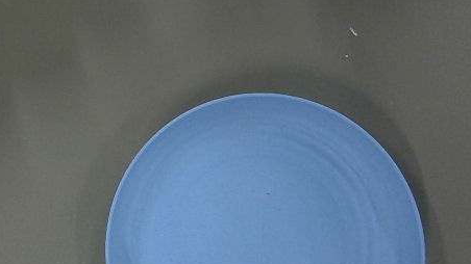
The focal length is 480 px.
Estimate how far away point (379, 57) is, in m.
0.379
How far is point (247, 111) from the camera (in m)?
0.369
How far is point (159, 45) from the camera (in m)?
0.391
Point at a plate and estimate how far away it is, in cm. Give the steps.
Location: (266, 239)
Opposite edges: (107, 227), (421, 227)
Span in the image = 421 - 107 = 314 px
Physical span: about 22.8 cm
Depth = focal length * physical span / span in the image = 480 * 22.8 / 314 = 34.9 cm
